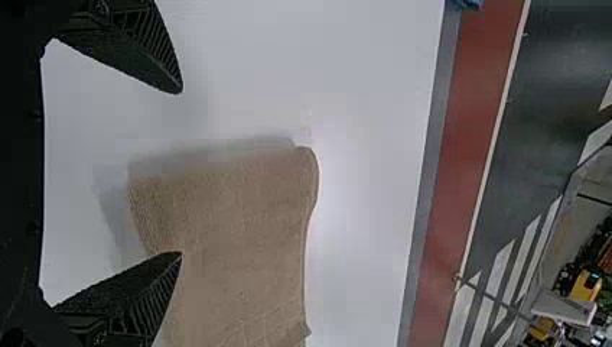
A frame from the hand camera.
farther target (the point at (488, 211), the point at (361, 243))	the point at (488, 211)
farther target (the point at (471, 152), the point at (61, 149))	the point at (471, 152)
farther target (the point at (475, 16), the point at (354, 207))	the point at (475, 16)
camera range to the point at (368, 113)	15.6 inches
direct distance the point at (488, 211)–the point at (361, 243)	126.9 inches
